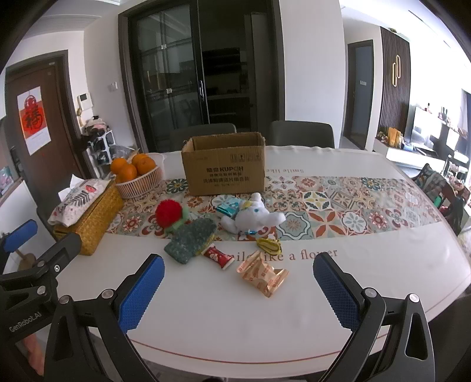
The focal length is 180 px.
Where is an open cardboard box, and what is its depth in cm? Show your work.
Location: (224, 163)
Opposite edges: (183, 166), (264, 161)
Span in the image = √((264 − 183)² + (166 − 161)²) = 81 px
Actual span ≈ 23.2 cm
Depth = focal length × actual span / span in the image = 180 × 23.2 / 81 = 51.6 cm
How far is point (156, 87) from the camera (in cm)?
146.1
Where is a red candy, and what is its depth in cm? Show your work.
Location: (218, 257)
Opposite edges: (207, 248), (230, 264)
Span in the image = √((230 − 207)² + (264 − 248)²) = 28 px
Actual span ≈ 6.0 cm
Depth = focal length × actual span / span in the image = 180 × 6.0 / 28 = 38.6 cm
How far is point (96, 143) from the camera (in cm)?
150.7
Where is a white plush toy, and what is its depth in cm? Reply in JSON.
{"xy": [255, 217], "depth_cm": 39.5}
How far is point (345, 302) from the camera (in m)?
0.07
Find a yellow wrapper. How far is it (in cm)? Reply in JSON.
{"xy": [268, 244], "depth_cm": 39.3}
